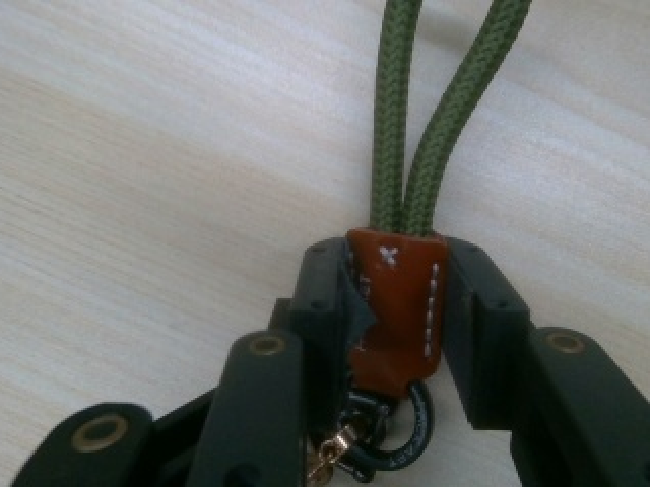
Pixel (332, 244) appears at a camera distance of nine centimetres.
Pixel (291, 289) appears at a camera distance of twelve centimetres.
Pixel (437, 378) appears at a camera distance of eleven centimetres.
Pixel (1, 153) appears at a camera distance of thirteen centimetres.
